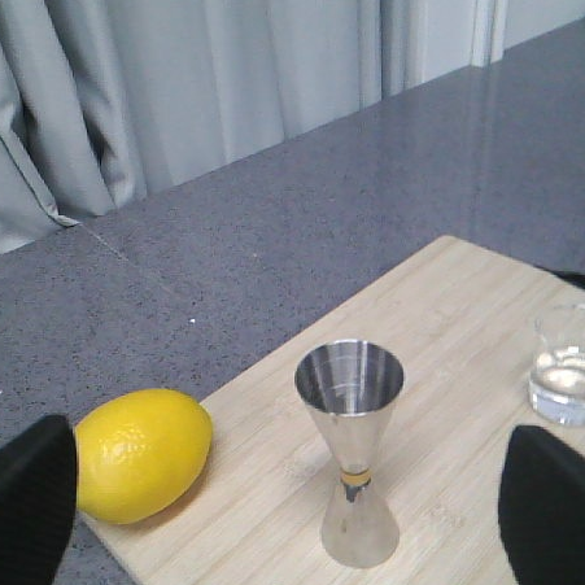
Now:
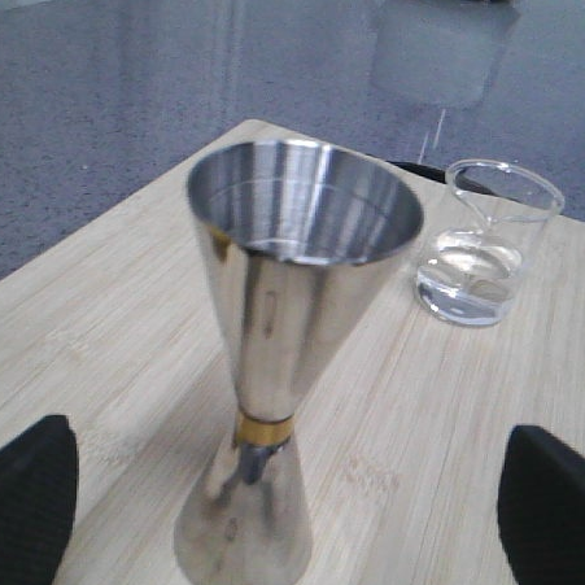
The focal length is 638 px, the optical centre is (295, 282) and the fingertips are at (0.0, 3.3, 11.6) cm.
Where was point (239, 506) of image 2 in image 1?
[346, 514]
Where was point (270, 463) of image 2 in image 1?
[358, 495]
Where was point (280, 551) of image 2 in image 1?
[369, 543]
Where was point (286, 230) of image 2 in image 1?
[350, 380]
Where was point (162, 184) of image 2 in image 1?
[364, 296]
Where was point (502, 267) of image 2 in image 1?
out of view
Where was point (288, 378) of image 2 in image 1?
[358, 455]
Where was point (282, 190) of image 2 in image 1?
[345, 361]
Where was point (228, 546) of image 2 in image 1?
[343, 534]
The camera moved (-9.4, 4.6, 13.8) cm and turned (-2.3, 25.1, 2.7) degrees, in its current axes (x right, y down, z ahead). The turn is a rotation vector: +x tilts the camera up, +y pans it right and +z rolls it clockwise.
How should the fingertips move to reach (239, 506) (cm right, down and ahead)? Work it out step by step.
In image 1: (346, 514)
Lens distortion: small
With the camera's turn undone = (346, 514) rotated by (2.3, -25.1, -2.7) degrees = (69, 502)
Parallax in x = 69 - 239 = -170 px
Pixels from centre = 69 - 295 = -226 px
Depth = (focal length * move right - pixels from centre * move ahead) / parallax = (638 * (-9.4) - (-226) * 13.8) / (-170) = (-5997.2 - (-3118.8)) / (-170) = -2878.4 / (-170) = 16.9 cm
Right of the camera = (x - centre x) * depth / focal length = (239 - 295) * 16.9 / 638 = -1.5 cm
Down from the camera = (y - centre y) * depth / focal length = (506 - 282) * 16.9 / 638 = 5.9 cm
From the fingertips = (right, down, depth) - fingertips = (-1.5, 5.9, 16.9) - (0.0, 3.3, 11.6) = (-1.5, 2.6, 5.3) cm
Between the fingers? no
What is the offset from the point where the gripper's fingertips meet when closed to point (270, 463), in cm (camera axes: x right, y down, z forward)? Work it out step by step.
In image 1: (358, 495)
Lens distortion: small
With the camera's turn undone = (358, 495) rotated by (2.3, -25.1, -2.7) degrees = (81, 480)
Parallax in x = 81 - 270 = -189 px
Pixels from centre = 81 - 295 = -214 px
Depth = (focal length * move right - pixels from centre * move ahead) / parallax = (638 * (-9.4) - (-214) * 13.8) / (-189) = (-5997.2 - (-2953.2)) / (-189) = -3044 / (-189) = 16.1 cm
Right of the camera = (x - centre x) * depth / focal length = (270 - 295) * 16.1 / 638 = -0.6 cm
Down from the camera = (y - centre y) * depth / focal length = (463 - 282) * 16.1 / 638 = 4.6 cm
From the fingertips = (right, down, depth) - fingertips = (-0.6, 4.6, 16.1) - (0.0, 3.3, 11.6) = (-0.6, 1.3, 4.5) cm
Between the fingers? no
